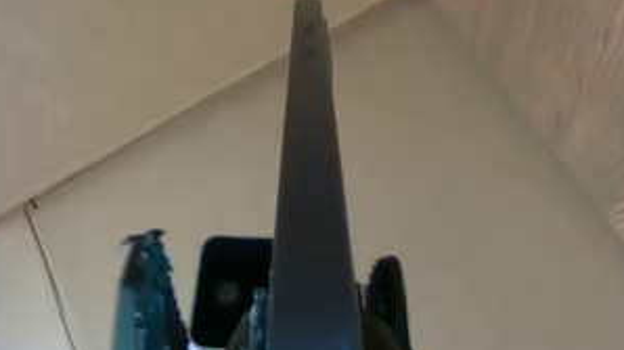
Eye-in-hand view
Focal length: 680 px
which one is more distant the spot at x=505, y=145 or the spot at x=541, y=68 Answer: spot at x=505, y=145
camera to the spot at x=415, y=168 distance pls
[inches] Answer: 35
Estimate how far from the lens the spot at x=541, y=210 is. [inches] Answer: 34
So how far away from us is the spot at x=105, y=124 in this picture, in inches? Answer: 31
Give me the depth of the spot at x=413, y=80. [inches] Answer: 36
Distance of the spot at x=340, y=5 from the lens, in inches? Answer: 33
